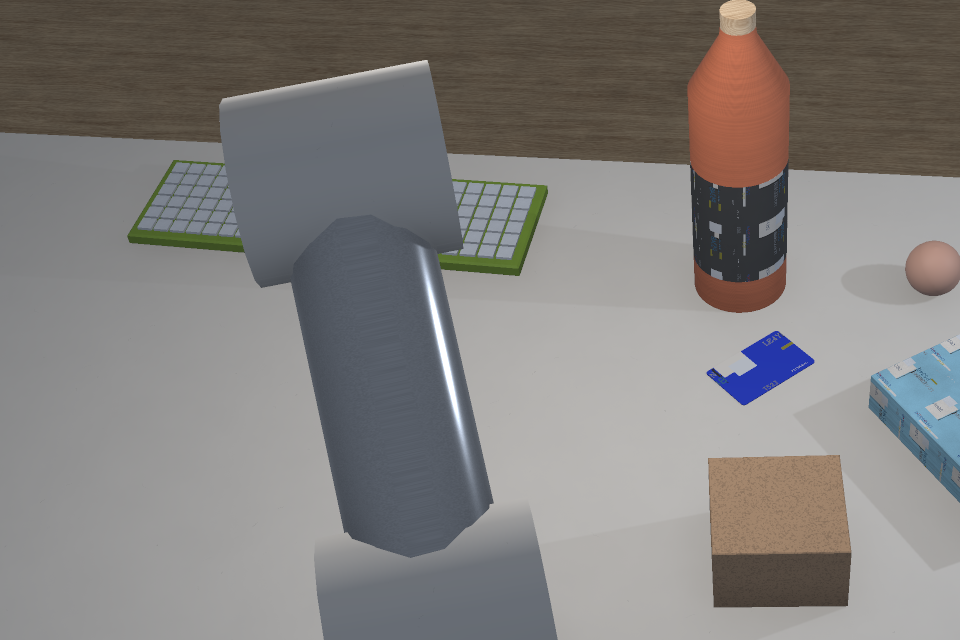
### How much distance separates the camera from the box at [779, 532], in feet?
about 3.9 ft

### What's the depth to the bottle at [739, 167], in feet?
about 4.4 ft

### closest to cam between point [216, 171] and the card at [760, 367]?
the card at [760, 367]

